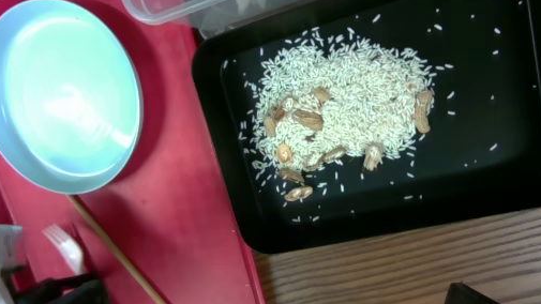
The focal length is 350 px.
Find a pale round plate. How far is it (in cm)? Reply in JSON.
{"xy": [59, 93], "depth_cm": 35.0}
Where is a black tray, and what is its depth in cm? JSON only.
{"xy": [538, 171], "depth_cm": 28.0}
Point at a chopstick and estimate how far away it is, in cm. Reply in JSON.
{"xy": [73, 198], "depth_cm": 37.5}
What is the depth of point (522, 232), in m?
0.294
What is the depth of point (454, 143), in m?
0.287
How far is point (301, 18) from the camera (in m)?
0.275
